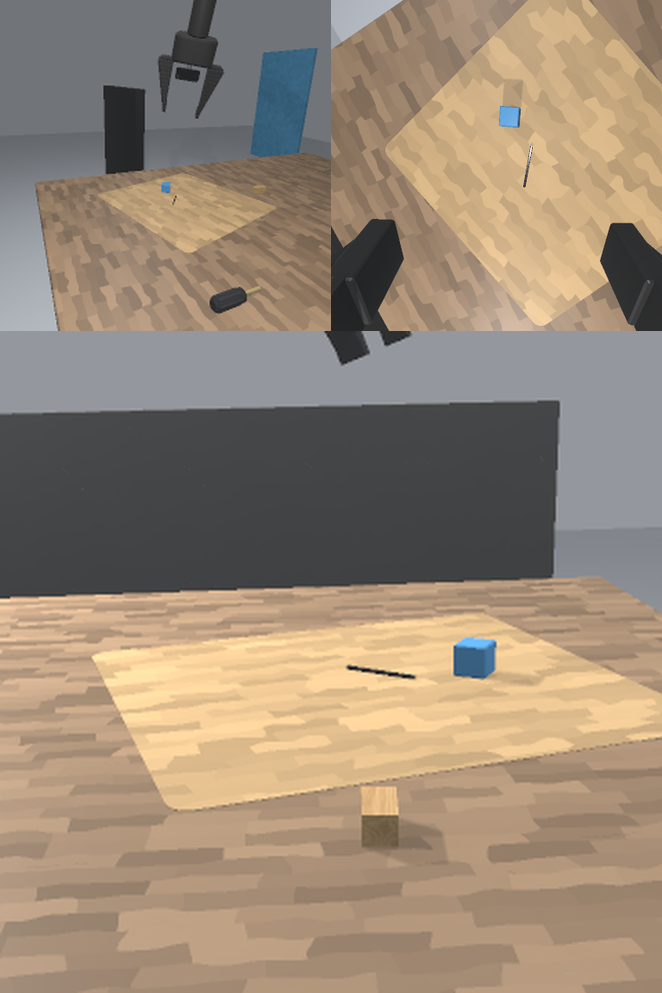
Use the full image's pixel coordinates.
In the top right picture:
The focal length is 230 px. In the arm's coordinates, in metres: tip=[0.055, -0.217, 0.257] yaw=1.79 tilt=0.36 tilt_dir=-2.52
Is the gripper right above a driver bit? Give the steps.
Driver bit: at (527, 165)
Spot straight below the gripper: (530, 165)
Gap right in the picture ≈ -0.003 m
Gap up in the picture ≈ 0.000 m
Picture right, in the arm's axes = (cos(yaw), sin(yaw)) = (cos(1.79), sin(1.79)) = (-0.217, 0.976)
Picture up, in the arm's axes = (-sin(yaw), cos(yaw)) = (-0.976, -0.217)
Move = gap right × picture right + gap up × picture up = -0.003 × (-0.217, 0.976) + 0.000 × (-0.976, -0.217) = (0.001, -0.003) m
Goal = tip + move = (0.055, -0.217) + (0.001, -0.003) = (0.056, -0.220) m
Distance to move = √(0.001² + (-0.003)²) = 0.003 m
Lined up (within 0.02 m)? 0.003 < 0.02, so yes
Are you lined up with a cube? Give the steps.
Cube: at (509, 116)
Spot straight below the gripper: (530, 165)
Gap right in the picture ≈ -0.025 m
Gap up in the picture ≈ 0.060 m
Picture right, in the arm's axes = (cos(yaw), sin(yaw)) = (cos(1.79), sin(1.79)) = (-0.217, 0.976)
Picture up, in the arm's axes = (-sin(yaw), cos(yaw)) = (-0.976, -0.217)
Move = gap right × picture right + gap up × picture up = -0.025 × (-0.217, 0.976) + 0.060 × (-0.976, -0.217) = (-0.053, -0.037) m
Goal = tip + move = (0.055, -0.217) + (-0.053, -0.037) = (0.002, -0.254) m
Distance to move = √((-0.053)² + (-0.037)²) = 0.065 m
Lined up (within 0.02 m)? 0.065 ≥ 0.02, so no
